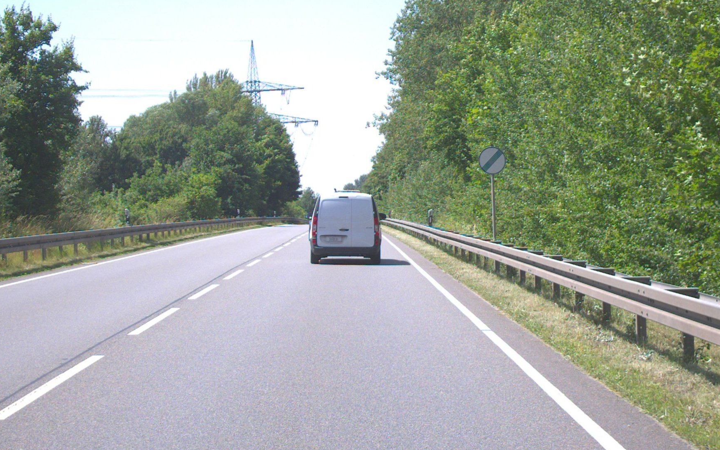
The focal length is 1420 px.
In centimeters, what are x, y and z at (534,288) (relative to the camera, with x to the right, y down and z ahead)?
(286, 103, 2321)

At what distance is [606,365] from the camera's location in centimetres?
1294

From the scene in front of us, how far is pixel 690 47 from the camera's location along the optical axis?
71.2 ft

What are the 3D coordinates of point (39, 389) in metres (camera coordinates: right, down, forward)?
(-2.55, 1.30, 11.27)

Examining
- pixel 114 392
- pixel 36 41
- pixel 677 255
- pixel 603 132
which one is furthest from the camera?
pixel 36 41

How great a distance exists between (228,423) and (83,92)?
43053mm

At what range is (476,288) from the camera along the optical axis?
82.4 ft

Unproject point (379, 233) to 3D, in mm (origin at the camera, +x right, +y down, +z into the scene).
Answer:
(462, 188, 33760)

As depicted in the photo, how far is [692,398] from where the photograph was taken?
10.6m

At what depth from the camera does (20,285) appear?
82.2ft

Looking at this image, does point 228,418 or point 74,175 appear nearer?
point 228,418

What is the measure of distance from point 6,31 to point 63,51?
2.17 metres

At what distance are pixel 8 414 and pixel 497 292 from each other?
46.0 feet

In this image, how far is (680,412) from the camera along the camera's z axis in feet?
33.3

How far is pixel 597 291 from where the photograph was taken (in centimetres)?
1569

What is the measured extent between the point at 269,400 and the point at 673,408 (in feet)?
9.80

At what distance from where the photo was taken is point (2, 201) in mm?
46064

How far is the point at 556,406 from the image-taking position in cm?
1061

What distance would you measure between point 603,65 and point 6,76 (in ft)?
78.9

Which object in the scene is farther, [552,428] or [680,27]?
[680,27]

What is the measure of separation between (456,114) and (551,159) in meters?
39.9

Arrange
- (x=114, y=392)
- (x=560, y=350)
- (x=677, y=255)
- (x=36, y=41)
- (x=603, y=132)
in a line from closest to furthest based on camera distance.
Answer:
(x=114, y=392), (x=560, y=350), (x=677, y=255), (x=603, y=132), (x=36, y=41)

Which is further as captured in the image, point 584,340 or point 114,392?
point 584,340
